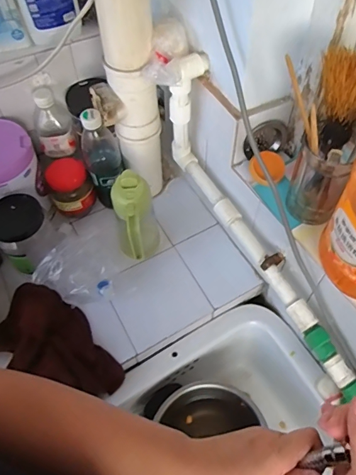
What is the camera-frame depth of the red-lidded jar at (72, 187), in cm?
78.3
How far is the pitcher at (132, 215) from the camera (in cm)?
69.9
